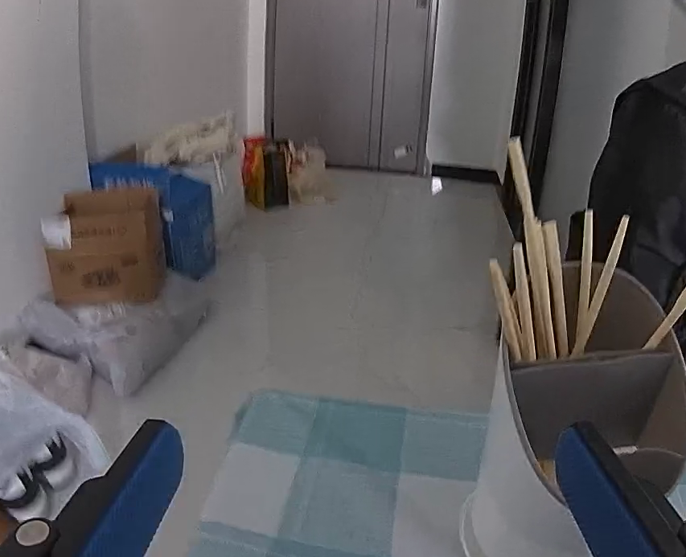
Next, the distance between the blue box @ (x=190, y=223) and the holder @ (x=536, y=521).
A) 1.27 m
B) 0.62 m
A) 1.27 m
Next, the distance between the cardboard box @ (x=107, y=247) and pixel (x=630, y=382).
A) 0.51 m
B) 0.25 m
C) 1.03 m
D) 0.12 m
C) 1.03 m
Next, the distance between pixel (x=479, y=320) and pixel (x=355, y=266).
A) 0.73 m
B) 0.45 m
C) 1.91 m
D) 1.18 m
B) 0.45 m
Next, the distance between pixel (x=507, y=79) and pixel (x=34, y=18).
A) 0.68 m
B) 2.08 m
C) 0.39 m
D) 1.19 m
B) 2.08 m
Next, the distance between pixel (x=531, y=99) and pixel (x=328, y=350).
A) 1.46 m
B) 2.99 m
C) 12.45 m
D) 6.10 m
A) 1.46 m
